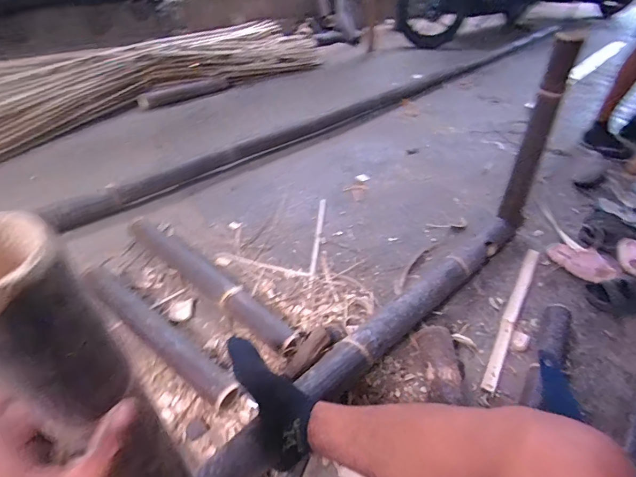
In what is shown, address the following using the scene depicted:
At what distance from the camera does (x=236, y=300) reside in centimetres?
89.6

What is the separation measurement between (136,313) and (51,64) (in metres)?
1.480

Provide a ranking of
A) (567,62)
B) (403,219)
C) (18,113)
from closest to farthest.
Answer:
(567,62) < (403,219) < (18,113)

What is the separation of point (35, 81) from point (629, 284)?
87.38 inches

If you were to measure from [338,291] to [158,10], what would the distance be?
2022 millimetres

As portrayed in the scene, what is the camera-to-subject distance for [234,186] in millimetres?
1335

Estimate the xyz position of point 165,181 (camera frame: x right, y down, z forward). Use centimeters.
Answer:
(-53.5, -19.9, 132.0)

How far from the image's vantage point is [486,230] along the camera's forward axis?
1.099 meters

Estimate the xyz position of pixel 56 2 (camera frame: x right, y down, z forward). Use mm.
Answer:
(-1297, -1167, 1867)

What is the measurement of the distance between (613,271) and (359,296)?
0.746 m

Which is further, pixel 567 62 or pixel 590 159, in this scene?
pixel 590 159

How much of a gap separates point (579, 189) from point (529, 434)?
137.1 cm

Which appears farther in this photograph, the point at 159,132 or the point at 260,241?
the point at 159,132

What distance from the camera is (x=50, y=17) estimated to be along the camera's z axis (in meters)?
1.893

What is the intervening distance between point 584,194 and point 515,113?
535 millimetres

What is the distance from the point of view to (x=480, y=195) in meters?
1.335

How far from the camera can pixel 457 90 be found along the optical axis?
183.6 cm

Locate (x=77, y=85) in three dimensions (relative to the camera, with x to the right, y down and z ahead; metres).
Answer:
(-1.036, -0.657, 1.620)

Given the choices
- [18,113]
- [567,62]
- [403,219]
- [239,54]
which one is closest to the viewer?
[567,62]

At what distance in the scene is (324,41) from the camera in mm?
2521

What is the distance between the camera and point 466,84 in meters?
1.831

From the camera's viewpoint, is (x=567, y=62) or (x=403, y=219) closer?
(x=567, y=62)

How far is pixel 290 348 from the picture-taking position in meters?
0.813
